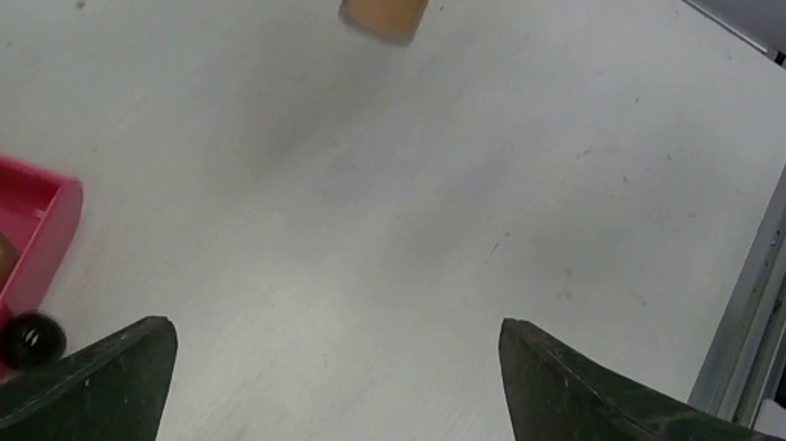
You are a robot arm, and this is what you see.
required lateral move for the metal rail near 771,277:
right
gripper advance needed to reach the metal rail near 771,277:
7.4 in
